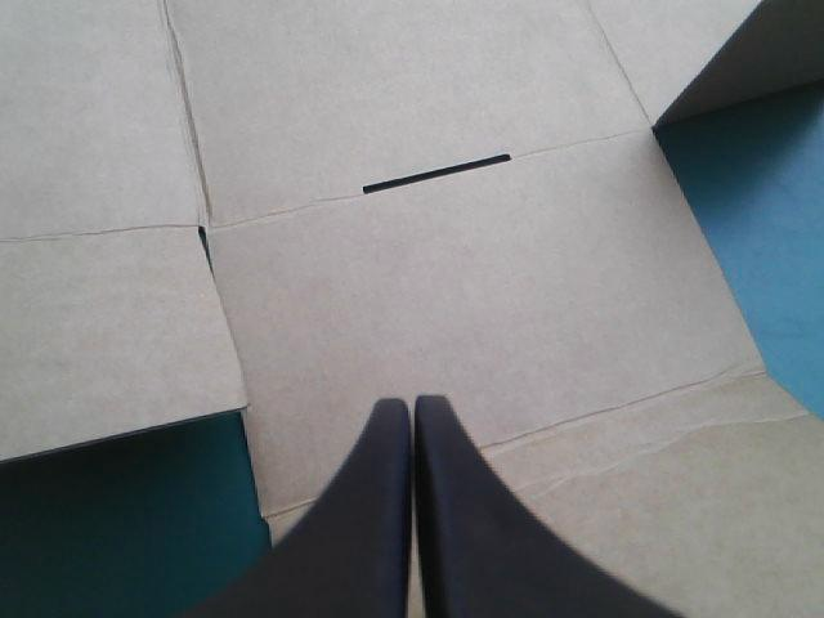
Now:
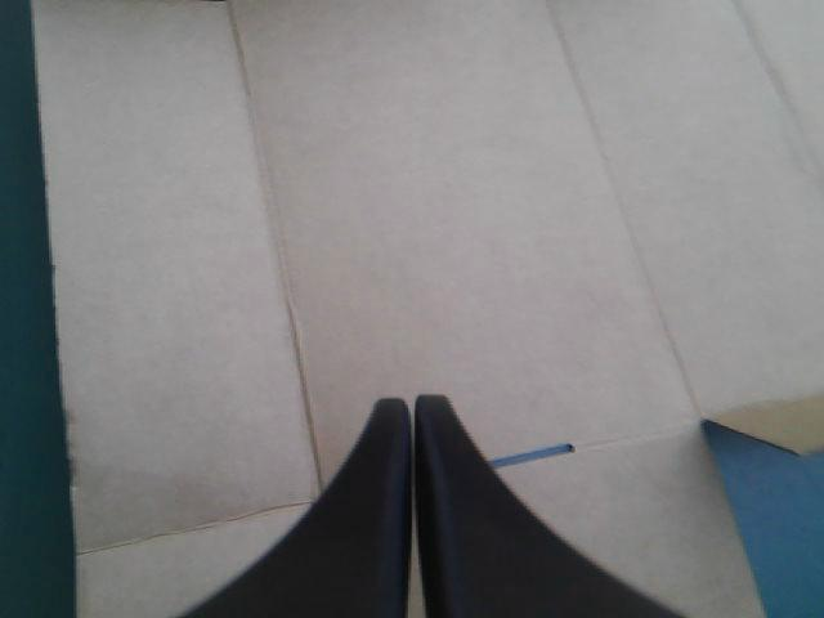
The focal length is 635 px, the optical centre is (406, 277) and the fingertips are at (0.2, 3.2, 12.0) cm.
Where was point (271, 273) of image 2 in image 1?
out of view
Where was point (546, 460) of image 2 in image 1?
[479, 169]
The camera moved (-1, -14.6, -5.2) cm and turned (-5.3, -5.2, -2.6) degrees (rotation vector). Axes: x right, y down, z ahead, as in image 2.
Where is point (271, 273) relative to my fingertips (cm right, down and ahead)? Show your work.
Same point in image 1: out of view, so can't triangulate
Estimated depth ≈ 30.8 cm
Right of the camera = (x - centre x) * depth / focal length = (271 - 406) * 30.8 / 635 = -6.5 cm
Down from the camera = (y - centre y) * depth / focal length = (273 - 277) * 30.8 / 635 = -0.2 cm
From the fingertips = (right, down, depth) - fingertips = (-6.5, -0.2, 30.8) - (0.2, 3.2, 12.0) = (-6.7, -3.4, 18.8) cm
Between the fingers? no
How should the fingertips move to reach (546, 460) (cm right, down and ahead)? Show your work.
Same point in image 1: (479, 169)
Lens distortion: small
Without the rotation = (479, 169) rotated by (5.3, 5.2, 2.6) degrees = (547, 110)
Disparity in y = 110 - 460 = -350 px
Pixels from centre = 110 - 277 = -167 px
Depth = (focal length * move down - pixels from centre * move ahead) / disparity = (635 * (-14.6) - (-167) * (-5.2)) / (-350) = (-9271 - 868.4) / (-350) = -10139.4 / (-350) = 29.0 cm
Right of the camera = (x - centre x) * depth / focal length = (546 - 406) * 29.0 / 635 = 6.4 cm
Down from the camera = (y - centre y) * depth / focal length = (460 - 277) * 29.0 / 635 = 8.4 cm
From the fingertips = (right, down, depth) - fingertips = (6.4, 8.4, 29.0) - (0.2, 3.2, 12.0) = (6.2, 5.2, 17.0) cm
Between the fingers? no
